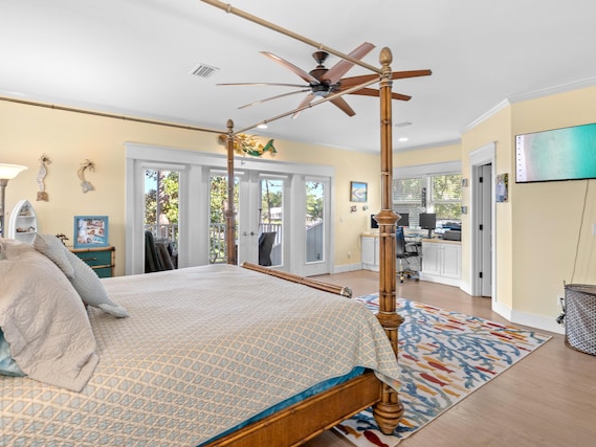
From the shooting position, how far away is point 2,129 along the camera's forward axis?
11.6 ft

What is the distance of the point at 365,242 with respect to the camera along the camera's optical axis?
23.9 feet

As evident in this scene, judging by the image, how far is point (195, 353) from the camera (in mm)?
1301

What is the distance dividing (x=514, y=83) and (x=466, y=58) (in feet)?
3.16

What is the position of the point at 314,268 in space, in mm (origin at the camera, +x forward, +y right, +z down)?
(6613, 323, 888)

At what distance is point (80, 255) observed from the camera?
375 cm

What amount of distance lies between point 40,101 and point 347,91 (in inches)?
144

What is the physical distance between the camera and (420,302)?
4.74m

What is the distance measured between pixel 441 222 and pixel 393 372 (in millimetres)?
5425

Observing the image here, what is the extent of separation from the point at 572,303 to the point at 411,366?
1.73 meters

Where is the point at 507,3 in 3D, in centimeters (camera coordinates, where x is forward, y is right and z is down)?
(216, 133, -140)

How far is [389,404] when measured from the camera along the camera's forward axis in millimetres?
1953

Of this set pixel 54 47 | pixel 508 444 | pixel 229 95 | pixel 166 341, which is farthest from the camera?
pixel 229 95

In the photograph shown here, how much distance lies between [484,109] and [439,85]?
124 centimetres

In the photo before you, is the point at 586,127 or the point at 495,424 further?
the point at 586,127

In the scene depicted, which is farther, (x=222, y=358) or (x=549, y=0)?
(x=549, y=0)

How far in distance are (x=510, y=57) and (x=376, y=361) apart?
2815 millimetres

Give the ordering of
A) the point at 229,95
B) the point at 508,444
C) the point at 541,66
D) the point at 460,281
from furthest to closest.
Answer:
1. the point at 460,281
2. the point at 229,95
3. the point at 541,66
4. the point at 508,444

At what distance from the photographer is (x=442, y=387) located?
2.47 metres

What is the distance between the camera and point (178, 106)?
416cm

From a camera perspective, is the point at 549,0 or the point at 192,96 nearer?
the point at 549,0

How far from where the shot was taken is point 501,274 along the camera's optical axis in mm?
4231

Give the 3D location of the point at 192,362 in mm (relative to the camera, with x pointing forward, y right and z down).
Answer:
(1275, -407, 535)
